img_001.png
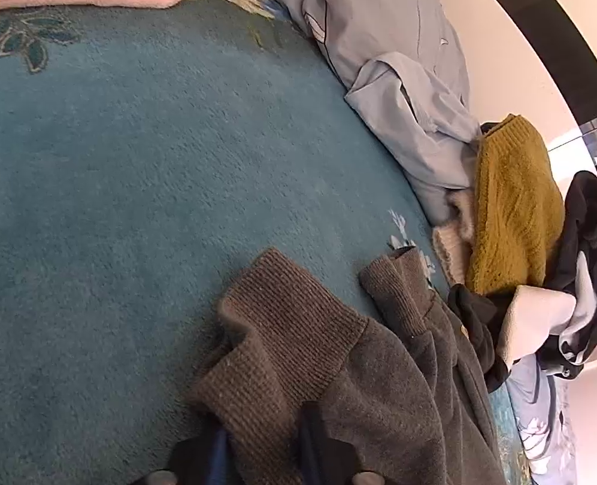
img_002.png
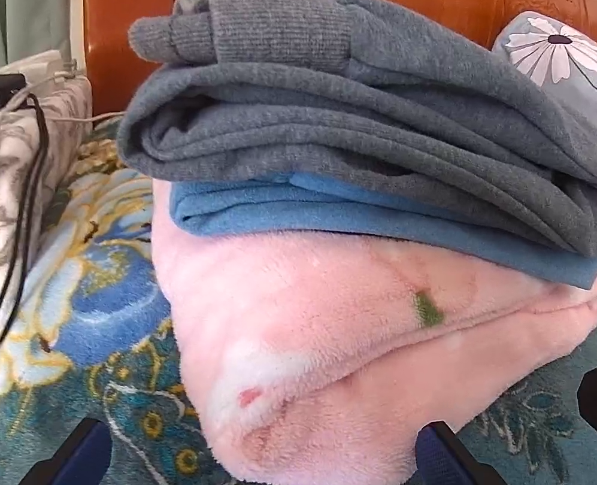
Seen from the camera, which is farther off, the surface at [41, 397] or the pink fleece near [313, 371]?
The surface at [41, 397]
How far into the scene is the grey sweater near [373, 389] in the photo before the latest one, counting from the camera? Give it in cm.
14.6 cm
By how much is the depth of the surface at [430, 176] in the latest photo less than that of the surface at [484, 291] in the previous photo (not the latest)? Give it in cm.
29.8 cm
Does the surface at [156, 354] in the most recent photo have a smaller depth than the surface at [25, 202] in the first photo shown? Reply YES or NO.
NO
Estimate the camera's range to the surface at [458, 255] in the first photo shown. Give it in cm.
41.0 cm
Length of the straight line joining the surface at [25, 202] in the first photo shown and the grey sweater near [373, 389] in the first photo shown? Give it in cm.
15.6 cm
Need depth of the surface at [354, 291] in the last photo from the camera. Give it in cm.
10.9 cm
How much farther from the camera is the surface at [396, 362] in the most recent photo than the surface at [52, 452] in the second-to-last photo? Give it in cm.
4.5 cm
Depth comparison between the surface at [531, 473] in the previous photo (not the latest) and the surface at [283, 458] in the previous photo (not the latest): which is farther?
The surface at [531, 473] in the previous photo (not the latest)
